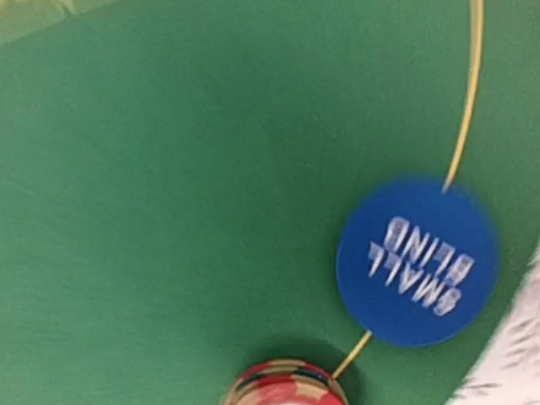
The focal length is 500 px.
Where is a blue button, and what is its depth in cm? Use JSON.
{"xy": [419, 246], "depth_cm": 14.0}
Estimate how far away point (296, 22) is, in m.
0.140
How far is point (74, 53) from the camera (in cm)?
14.2
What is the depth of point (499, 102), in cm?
13.9
